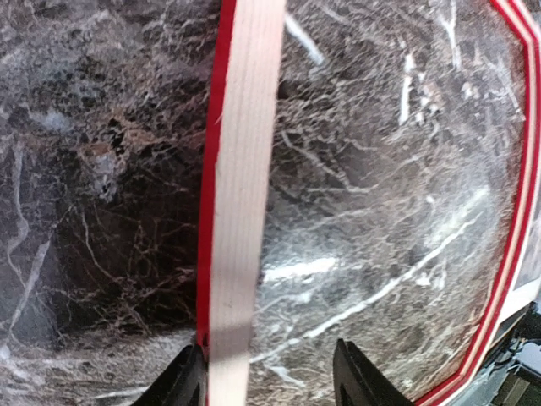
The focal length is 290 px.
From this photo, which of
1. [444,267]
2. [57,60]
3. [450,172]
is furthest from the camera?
[444,267]

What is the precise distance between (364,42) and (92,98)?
0.112 metres

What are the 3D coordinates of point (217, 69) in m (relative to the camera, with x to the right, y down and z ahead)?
(-0.015, -0.045, 0.090)

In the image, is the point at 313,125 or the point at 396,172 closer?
the point at 313,125

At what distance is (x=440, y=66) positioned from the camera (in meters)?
0.135

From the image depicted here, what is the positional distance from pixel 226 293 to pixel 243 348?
30 millimetres

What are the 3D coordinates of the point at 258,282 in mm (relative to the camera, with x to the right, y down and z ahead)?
(-2, 32, 115)

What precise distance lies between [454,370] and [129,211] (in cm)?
38.1

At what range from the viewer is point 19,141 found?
0.069 meters

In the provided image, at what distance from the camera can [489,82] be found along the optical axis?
0.537 feet

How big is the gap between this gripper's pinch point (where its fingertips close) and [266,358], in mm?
40

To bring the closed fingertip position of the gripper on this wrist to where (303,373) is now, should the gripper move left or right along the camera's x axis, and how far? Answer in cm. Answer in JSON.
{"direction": "right", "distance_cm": 1.9}

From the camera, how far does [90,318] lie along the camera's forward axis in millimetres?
90

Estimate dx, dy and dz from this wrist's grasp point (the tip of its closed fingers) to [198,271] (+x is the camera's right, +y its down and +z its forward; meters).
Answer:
(-0.026, -0.029, 0.011)

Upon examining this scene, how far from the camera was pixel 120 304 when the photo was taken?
94 mm

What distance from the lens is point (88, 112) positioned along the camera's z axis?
0.252ft

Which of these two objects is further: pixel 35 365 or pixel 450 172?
pixel 450 172

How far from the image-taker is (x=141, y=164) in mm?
88

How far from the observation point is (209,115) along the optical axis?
0.093 m

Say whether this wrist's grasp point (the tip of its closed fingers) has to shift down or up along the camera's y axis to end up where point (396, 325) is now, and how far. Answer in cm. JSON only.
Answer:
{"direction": "down", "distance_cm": 2.5}

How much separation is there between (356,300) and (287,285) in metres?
0.047

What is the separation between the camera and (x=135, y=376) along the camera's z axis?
0.333ft

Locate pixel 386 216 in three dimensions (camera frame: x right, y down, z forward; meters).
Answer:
(0.062, 0.006, 0.138)

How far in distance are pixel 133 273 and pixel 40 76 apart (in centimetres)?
7.4

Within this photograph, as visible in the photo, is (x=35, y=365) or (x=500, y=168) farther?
(x=500, y=168)

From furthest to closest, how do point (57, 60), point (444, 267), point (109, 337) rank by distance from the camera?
point (444, 267)
point (109, 337)
point (57, 60)
